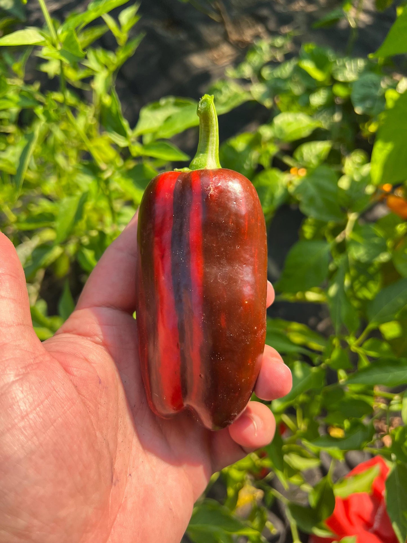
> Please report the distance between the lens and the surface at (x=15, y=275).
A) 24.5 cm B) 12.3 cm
A
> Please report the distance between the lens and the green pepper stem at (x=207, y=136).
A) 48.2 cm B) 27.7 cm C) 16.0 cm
B
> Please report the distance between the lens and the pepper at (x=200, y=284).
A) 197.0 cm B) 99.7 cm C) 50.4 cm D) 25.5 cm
D
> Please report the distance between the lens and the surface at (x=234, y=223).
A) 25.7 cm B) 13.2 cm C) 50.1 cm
A
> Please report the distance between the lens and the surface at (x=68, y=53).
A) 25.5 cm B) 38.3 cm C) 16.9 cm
A
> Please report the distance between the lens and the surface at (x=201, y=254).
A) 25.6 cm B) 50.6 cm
A
